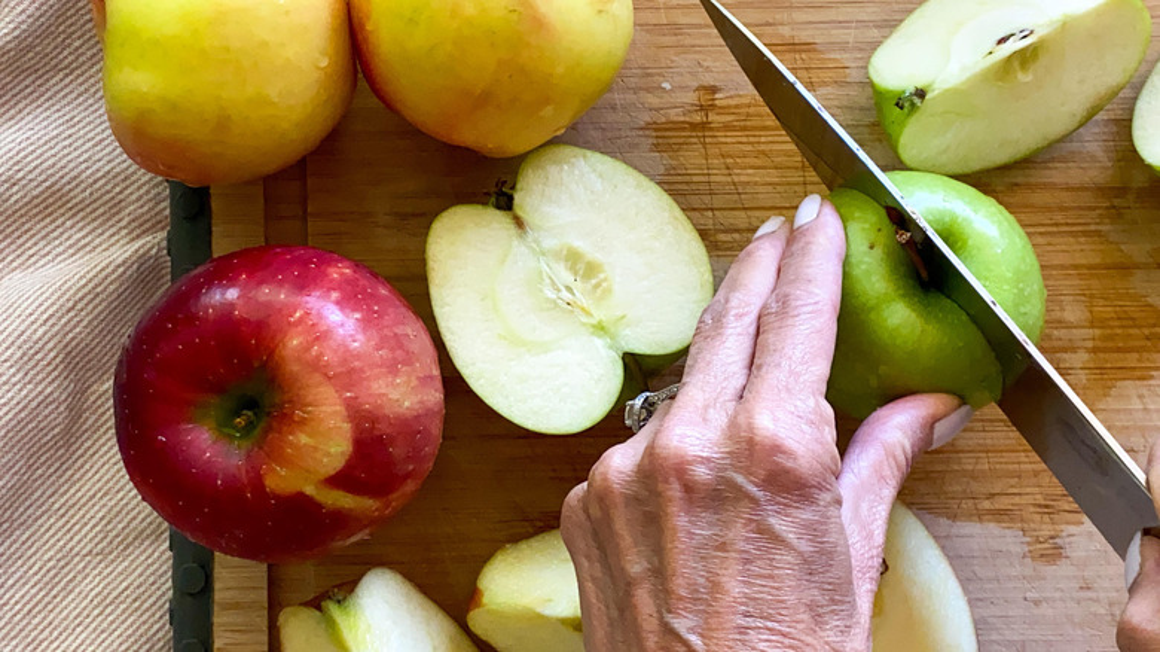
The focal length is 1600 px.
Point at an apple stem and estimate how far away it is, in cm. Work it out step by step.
Pixel: (907, 243)
Endpoints: (888, 206), (928, 283)
Span in the image = sqrt((928 - 888)^2 + (283 - 206)^2) = 87 px
True span: about 2.1 cm
Depth = focal length * true span / span in the image = 1600 * 2.1 / 87 = 38.6 cm
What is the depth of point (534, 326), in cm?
41.3
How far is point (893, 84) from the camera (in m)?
0.421
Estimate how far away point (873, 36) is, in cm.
44.3
